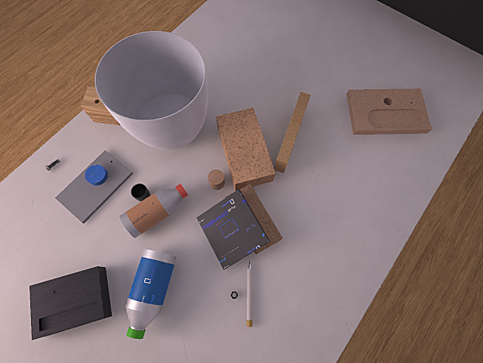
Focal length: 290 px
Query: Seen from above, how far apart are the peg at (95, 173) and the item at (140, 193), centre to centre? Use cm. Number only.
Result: 11
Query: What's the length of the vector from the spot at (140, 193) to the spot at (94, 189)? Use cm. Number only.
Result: 10
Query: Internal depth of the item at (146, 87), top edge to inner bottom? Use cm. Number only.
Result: 17
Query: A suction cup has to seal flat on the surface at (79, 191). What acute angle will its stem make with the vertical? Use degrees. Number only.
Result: 0
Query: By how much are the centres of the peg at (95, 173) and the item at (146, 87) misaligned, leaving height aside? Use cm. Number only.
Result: 21
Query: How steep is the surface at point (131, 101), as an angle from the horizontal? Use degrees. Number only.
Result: 75
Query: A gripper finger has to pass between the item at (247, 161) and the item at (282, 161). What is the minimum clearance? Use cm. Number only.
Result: 1
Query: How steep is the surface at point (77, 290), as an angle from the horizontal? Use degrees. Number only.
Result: 0
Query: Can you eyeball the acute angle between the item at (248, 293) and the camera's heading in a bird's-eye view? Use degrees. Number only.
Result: 1
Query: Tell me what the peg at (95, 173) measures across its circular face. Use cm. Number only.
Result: 4
